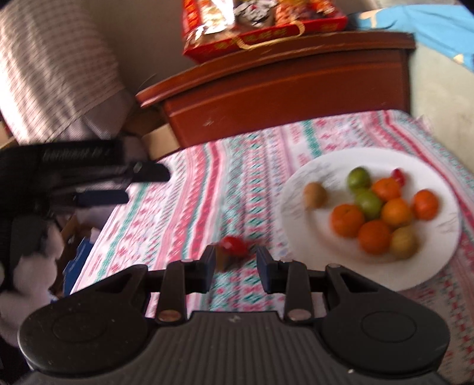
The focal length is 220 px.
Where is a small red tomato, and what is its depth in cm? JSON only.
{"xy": [234, 245], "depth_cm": 21.2}
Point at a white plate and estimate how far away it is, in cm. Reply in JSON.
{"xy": [315, 245], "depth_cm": 18.6}
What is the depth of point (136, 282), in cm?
7.3
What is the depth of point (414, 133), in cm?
25.2
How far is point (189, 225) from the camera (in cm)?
27.7
